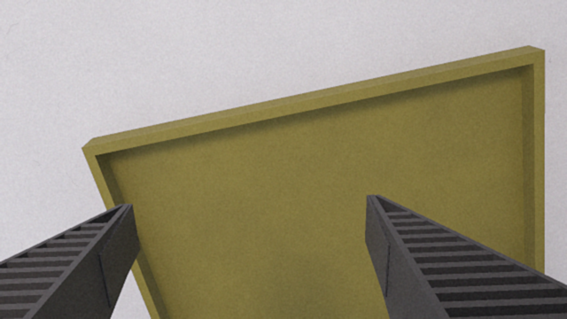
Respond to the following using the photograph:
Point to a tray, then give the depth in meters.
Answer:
(313,179), 0.278 meters

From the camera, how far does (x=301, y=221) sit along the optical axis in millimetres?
289

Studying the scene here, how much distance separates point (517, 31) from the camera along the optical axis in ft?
0.819

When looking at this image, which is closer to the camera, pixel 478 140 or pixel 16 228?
pixel 478 140

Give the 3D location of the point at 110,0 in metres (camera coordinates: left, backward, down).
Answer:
(0.091, -0.241, -0.083)

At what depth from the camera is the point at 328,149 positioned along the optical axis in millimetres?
271

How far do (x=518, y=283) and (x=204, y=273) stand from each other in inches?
9.36

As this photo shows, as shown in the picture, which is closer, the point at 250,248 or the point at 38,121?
the point at 38,121

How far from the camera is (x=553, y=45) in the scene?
25.3 cm

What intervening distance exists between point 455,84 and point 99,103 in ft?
0.661

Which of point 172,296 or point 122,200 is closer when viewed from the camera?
point 122,200

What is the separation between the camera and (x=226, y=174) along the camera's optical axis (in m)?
0.276

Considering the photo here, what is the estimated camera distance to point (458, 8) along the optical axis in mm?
245

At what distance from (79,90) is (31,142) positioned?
4.5 centimetres

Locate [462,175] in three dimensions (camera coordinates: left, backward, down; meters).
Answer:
(-0.108, -0.279, 0.010)

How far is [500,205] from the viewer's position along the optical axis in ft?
0.940

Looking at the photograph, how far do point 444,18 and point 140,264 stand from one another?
0.750 feet

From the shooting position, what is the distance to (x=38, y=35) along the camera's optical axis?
0.811 feet
